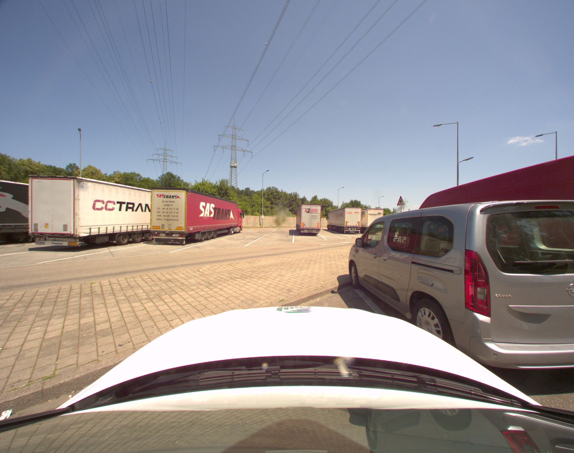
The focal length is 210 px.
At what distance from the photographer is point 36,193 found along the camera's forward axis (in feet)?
37.5

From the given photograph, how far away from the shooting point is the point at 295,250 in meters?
12.4

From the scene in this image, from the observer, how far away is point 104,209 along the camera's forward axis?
13.1 meters

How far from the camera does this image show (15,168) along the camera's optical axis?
72.2m

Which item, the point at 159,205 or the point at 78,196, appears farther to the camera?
the point at 159,205

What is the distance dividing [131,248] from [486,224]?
1649 centimetres

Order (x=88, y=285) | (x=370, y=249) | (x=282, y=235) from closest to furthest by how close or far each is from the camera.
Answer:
(x=370, y=249)
(x=88, y=285)
(x=282, y=235)

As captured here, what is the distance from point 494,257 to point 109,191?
17635 mm

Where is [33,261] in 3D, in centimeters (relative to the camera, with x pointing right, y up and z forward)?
(-1108, -155, 922)

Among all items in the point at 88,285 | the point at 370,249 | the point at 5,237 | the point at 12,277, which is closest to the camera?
the point at 370,249

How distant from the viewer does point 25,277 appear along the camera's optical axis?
254 inches

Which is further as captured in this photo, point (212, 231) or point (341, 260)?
point (212, 231)

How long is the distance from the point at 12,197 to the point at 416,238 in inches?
878

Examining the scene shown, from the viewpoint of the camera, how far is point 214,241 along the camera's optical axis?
61.1 ft

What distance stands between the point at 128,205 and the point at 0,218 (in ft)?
22.1

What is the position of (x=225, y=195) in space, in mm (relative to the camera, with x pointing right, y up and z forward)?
(-14003, 6321, 45890)

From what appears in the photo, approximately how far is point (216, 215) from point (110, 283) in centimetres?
1615

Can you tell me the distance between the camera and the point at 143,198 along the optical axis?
16438 mm

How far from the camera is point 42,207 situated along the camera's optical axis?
37.6ft

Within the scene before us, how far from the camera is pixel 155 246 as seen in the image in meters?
14.4

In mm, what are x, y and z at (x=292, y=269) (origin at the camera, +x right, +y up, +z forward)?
(37, -1402, 6796)

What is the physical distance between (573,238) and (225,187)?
154ft

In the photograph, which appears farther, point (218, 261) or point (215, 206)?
point (215, 206)
